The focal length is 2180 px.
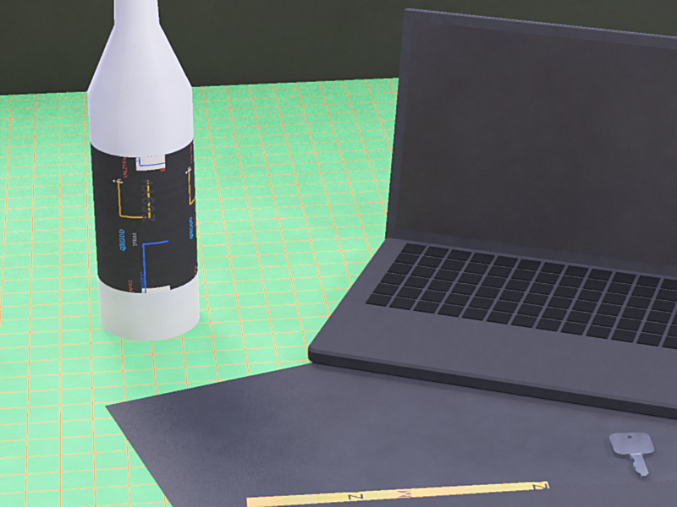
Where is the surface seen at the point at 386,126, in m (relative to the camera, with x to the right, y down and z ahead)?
(0.044, -0.118, 2.013)

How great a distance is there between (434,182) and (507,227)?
0.07 m

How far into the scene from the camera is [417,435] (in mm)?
1508

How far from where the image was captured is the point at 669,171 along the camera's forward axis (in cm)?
168.9

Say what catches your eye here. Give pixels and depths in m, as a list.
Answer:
- key (633, 449): 1.483 m

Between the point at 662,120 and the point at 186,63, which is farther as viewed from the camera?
the point at 186,63

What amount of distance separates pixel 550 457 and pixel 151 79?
390mm

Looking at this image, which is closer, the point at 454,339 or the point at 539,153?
the point at 454,339

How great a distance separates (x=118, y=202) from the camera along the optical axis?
158.9 cm

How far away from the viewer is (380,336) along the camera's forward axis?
5.294ft

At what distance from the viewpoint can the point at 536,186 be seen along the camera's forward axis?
172.3 centimetres

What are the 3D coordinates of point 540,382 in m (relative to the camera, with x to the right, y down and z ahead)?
(0.144, 0.092, 1.551)

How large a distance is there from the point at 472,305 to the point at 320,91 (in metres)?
0.49

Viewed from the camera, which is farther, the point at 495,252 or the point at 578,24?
the point at 578,24

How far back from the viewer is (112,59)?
1.56 metres

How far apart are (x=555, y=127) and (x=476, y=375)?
9.83 inches

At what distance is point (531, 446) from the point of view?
4.902ft

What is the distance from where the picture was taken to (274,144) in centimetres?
197.4
